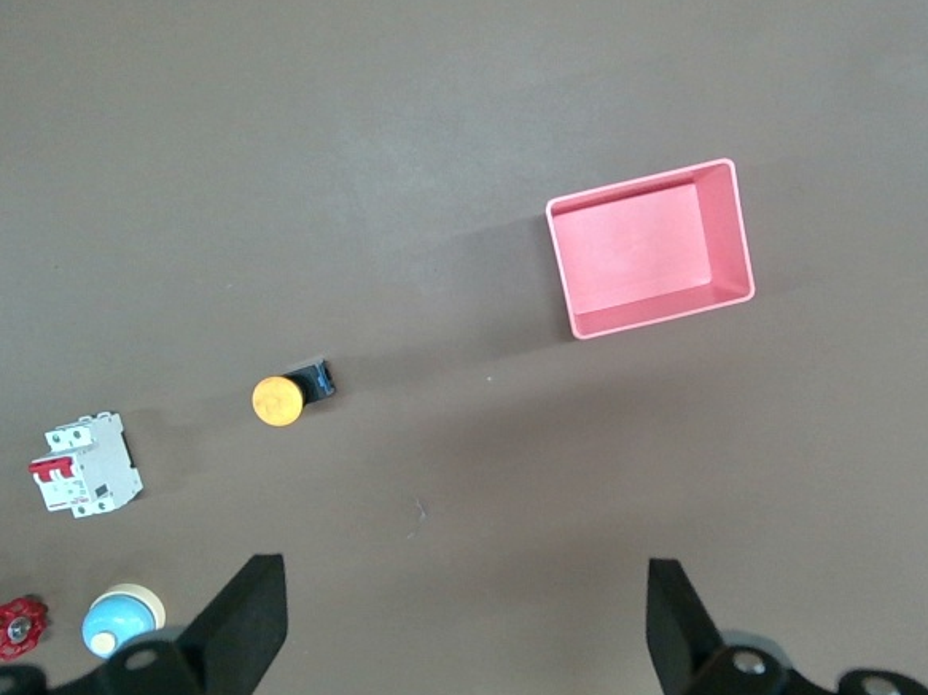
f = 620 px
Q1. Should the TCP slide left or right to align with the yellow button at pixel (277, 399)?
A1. left

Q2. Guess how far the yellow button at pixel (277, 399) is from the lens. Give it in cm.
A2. about 46.9 centimetres

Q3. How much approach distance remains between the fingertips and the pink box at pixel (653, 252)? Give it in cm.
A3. about 38.1 centimetres

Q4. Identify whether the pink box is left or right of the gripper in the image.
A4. right

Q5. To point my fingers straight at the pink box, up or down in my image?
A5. up

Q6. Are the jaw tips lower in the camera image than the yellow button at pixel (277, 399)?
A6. yes

